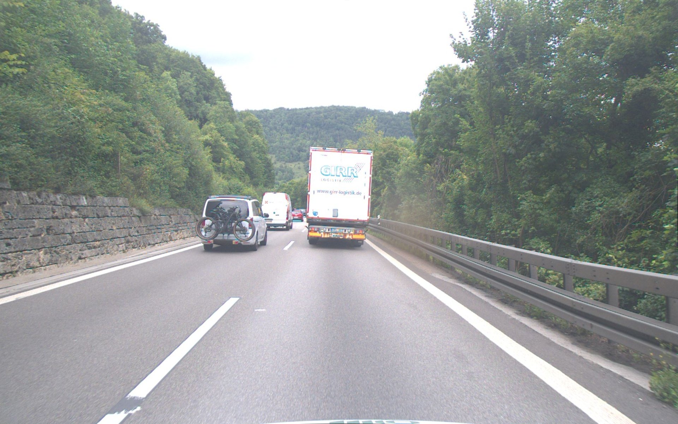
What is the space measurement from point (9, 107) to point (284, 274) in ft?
22.0

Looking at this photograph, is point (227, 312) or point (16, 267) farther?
point (16, 267)

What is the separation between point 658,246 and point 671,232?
2.47 m

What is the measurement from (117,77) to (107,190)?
6651 millimetres

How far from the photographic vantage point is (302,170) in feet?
74.1

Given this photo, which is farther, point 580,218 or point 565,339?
point 580,218

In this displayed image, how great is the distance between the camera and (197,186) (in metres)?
30.0

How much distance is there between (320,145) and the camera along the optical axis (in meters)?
22.3

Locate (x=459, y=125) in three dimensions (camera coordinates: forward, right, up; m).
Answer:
(31.69, 6.42, 4.40)

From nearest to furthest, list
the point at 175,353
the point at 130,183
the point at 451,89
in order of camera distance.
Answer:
the point at 175,353
the point at 130,183
the point at 451,89

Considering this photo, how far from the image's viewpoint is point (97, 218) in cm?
1632

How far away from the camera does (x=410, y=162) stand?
6077 centimetres

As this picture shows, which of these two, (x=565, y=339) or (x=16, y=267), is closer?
(x=565, y=339)

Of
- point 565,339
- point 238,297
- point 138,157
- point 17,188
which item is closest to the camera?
point 565,339

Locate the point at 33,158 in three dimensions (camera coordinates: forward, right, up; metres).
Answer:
(12.83, -6.99, 1.06)

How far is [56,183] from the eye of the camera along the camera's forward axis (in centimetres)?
1439

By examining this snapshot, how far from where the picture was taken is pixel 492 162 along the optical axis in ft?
82.0

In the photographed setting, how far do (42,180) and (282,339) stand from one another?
963cm

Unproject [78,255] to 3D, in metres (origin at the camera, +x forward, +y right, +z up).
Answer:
(14.42, -6.72, -1.13)

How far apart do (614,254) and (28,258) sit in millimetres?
14538

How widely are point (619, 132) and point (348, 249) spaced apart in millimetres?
10736

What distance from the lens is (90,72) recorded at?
20594mm

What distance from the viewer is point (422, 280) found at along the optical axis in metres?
13.2
